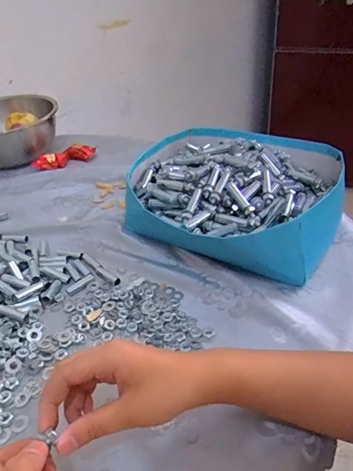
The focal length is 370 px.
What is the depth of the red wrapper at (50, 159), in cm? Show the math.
Edges: (31, 163), (69, 159)
True size ≈ 7.7 cm
Size in the image = √((69 − 31)² + (163 − 159)²) = 38 px
Distance from the camera = focal length × true size / size in the image = 370 × 7.7 / 38 = 75.0 cm
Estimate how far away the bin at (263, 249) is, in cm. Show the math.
Edges: (134, 161), (337, 229)
True size ≈ 31.3 cm
Size in the image = √((337 − 134)² + (229 − 161)²) = 214 px
Distance from the camera = focal length × true size / size in the image = 370 × 31.3 / 214 = 54.1 cm
